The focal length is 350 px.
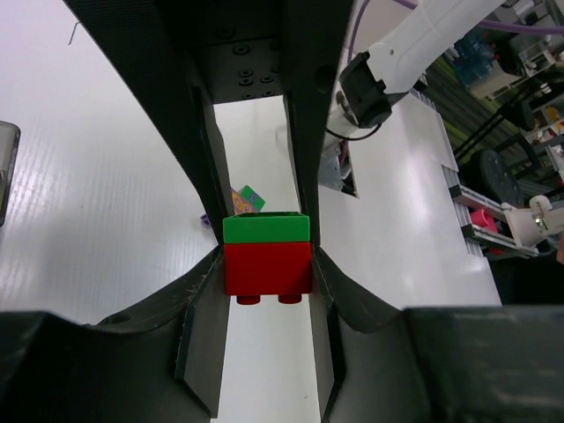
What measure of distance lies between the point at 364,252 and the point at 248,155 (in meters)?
0.237

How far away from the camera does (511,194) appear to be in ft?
4.473

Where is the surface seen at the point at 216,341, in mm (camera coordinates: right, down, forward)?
(-22, 42, 110)

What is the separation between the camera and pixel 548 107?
12.966 ft

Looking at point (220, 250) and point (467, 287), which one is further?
point (467, 287)

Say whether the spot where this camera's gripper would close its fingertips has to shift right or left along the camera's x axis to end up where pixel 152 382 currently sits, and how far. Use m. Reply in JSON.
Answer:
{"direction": "left", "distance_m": 0.016}

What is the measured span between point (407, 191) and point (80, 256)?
609 mm

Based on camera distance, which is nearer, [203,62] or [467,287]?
[203,62]

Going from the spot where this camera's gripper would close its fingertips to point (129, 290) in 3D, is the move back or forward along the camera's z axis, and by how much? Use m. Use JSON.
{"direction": "forward", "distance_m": 0.162}

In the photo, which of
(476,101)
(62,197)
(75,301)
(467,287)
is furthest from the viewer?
(476,101)

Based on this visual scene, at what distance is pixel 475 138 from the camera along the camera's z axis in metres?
3.172

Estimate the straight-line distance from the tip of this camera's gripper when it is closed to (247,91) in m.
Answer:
0.077

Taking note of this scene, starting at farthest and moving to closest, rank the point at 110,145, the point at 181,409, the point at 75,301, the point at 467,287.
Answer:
the point at 467,287, the point at 110,145, the point at 75,301, the point at 181,409

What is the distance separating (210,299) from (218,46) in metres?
0.091

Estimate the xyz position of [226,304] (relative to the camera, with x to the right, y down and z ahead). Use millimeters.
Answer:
(-22, 35, 130)

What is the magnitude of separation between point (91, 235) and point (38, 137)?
0.103 m

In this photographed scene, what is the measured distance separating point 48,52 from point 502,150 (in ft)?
5.428

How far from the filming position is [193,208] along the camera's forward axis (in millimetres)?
386

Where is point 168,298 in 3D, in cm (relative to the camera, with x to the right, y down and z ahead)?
(-3.0, 2.2, 8.9)

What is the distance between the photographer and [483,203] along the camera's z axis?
2.968ft

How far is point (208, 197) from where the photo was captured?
14.0 cm

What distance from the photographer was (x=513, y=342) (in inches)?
1.25

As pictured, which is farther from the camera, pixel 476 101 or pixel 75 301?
pixel 476 101

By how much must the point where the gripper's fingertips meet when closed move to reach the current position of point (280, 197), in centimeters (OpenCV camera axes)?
(0.0, -3.8, 33.0)

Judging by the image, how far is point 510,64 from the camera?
4.254 metres

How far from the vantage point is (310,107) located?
0.123 meters

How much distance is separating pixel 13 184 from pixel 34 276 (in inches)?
3.17
